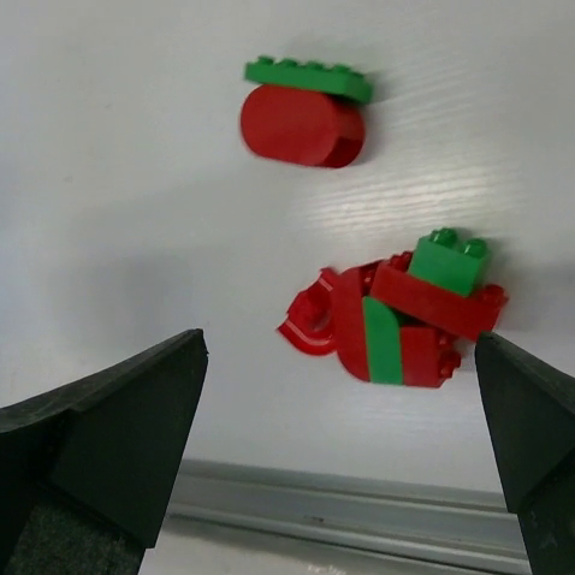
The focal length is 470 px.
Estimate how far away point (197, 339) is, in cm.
14.5
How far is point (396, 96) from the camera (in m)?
0.250
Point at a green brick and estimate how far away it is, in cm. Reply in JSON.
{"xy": [339, 81], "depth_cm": 23.1}
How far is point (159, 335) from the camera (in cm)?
36.5
